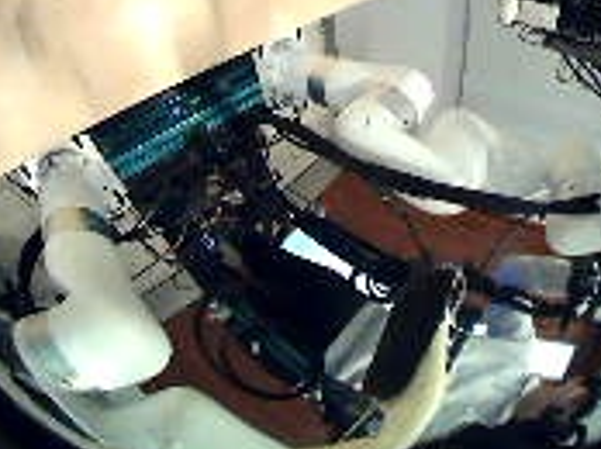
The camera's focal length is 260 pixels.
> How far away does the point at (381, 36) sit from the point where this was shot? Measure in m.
about 1.011 m
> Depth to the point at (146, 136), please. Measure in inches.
about 16.1 in
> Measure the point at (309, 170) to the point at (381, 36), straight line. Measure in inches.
about 42.8 in
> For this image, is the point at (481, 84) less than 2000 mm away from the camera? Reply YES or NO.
YES
